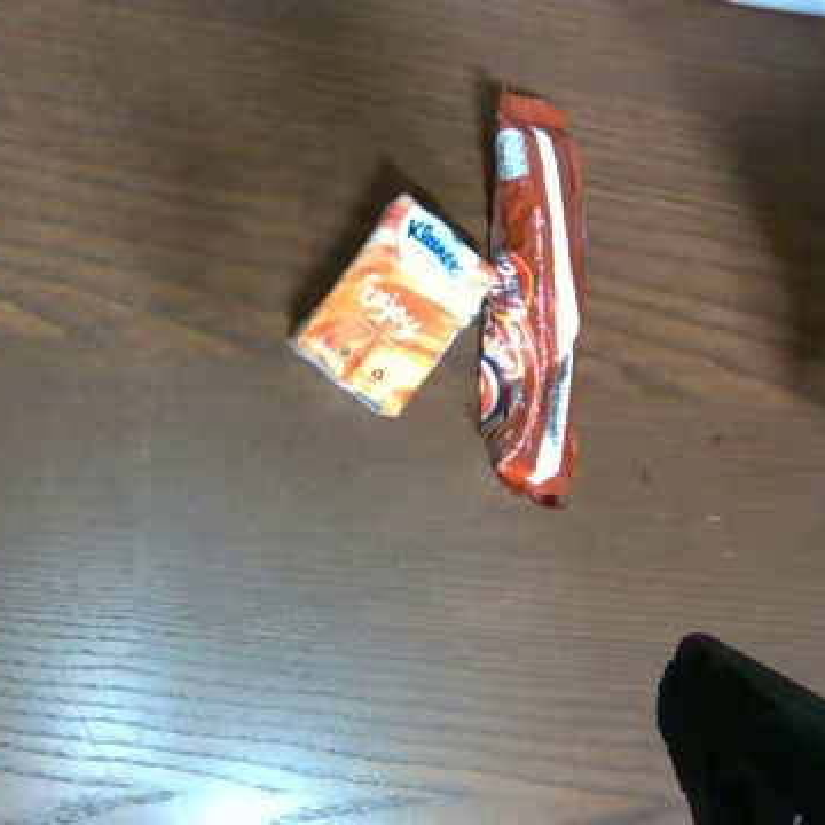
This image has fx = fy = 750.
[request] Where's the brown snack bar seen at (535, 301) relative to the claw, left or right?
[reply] Right
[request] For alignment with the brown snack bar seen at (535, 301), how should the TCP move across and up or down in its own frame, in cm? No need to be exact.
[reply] 9cm to the right, 2cm down
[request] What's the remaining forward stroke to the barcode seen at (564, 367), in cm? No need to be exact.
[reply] About 21cm
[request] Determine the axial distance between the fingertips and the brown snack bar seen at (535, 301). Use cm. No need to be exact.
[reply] About 22cm
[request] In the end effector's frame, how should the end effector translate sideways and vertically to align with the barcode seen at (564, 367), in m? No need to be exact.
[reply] 0.11m to the right, 0.04m down
